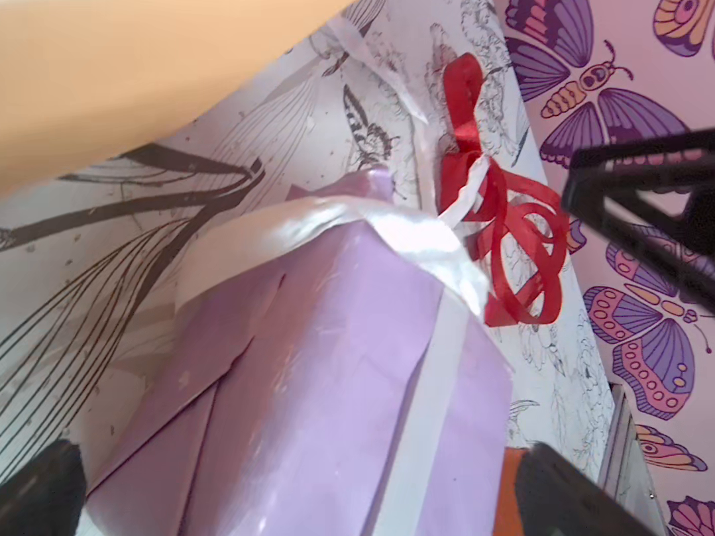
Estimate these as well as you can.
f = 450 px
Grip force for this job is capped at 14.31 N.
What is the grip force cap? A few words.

14.31 N

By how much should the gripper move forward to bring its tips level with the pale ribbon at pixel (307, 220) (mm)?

approx. 71 mm

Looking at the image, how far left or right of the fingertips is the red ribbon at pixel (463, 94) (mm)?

right: 142 mm

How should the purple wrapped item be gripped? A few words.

Gently, without tearing the paper

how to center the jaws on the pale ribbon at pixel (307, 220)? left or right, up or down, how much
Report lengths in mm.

right: 1 mm, up: 19 mm

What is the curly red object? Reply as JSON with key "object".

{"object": "ribbon"}

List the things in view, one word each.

gift, ribbon, butterflies, tablecloth, gripper

